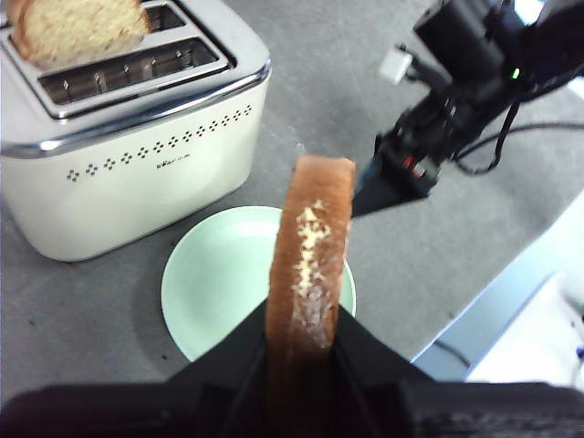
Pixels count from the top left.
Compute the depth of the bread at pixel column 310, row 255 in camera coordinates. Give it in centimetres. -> 8.8 centimetres
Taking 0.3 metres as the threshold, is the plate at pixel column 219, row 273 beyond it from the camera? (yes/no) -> Yes
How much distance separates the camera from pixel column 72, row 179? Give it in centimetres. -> 31.6 centimetres
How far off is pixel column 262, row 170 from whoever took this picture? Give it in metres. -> 0.556 metres
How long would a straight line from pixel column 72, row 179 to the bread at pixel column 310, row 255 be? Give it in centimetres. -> 28.9 centimetres
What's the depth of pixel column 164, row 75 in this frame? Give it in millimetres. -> 386 millimetres
